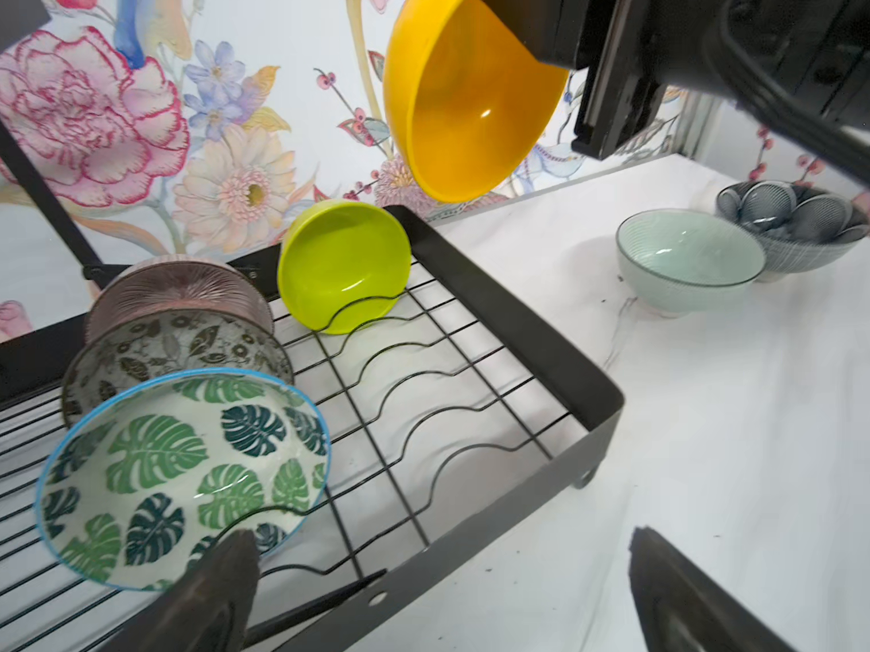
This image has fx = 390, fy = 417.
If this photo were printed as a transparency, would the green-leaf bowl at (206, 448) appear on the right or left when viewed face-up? left
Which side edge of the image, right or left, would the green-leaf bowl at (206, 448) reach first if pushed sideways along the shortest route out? left
